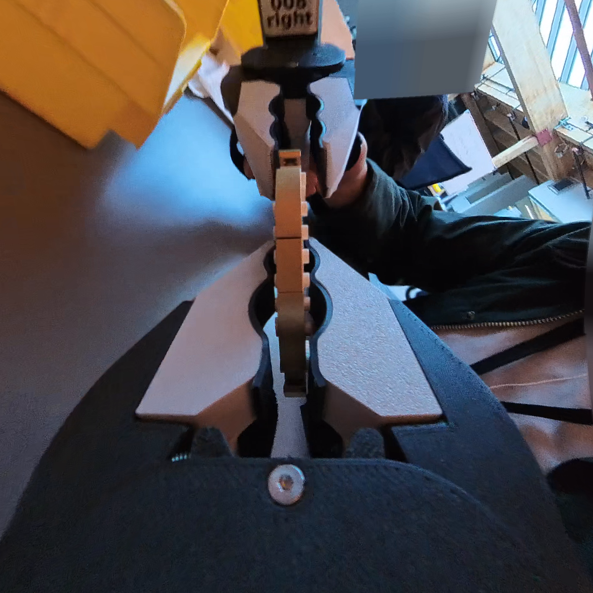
Query: The point at [377, 544] or the point at [304, 366], which one's closer?
Result: point at [377, 544]
Query: The point at [292, 180] or the point at [341, 529], which one's closer?
Result: point at [341, 529]
Query: The point at [66, 8] or the point at [250, 379], which one's closer?
Result: point at [250, 379]
Query: How far does the point at [59, 271] lie from the point of view of this shot (cm)? A rough figure will do. Just the number.
Result: 14
Query: Distance between the point at [66, 8] and the point at [304, 366] please
Answer in cm. A rough figure will do. Just the number.
Result: 18
